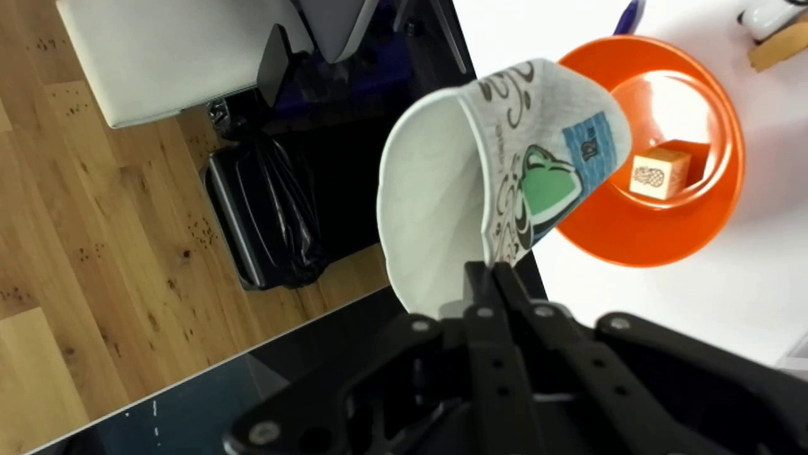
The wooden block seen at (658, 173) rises 3.5 cm from the table.
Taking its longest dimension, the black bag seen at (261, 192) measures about 49.0 cm.
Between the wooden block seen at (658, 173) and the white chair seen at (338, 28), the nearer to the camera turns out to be the wooden block.
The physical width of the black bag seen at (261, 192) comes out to 30.8 cm.
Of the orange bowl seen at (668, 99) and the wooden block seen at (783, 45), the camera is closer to the wooden block.
